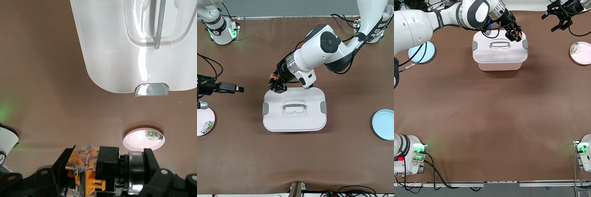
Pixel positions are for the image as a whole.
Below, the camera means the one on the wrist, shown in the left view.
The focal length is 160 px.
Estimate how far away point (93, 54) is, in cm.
25.0
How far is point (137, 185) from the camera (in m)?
0.122
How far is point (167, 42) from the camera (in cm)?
23.8
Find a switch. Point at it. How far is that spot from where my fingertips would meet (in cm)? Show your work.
Where the fingertips would meet: pixel (108, 160), depth ~ 16.4 cm
Switch: pixel (103, 168), depth ~ 12.1 cm
Ahead = object depth - fingertip depth = 12.1 - 16.4 = -4.3 cm
Right of the fingertips ~ -0.1 cm
Down from the fingertips ~ -1.0 cm
Total distance = sqrt(ahead**2 + right**2 + down**2) = sqrt((-4.3)**2 + (-0.1)**2 + (-1.0)**2) = 4.4 cm
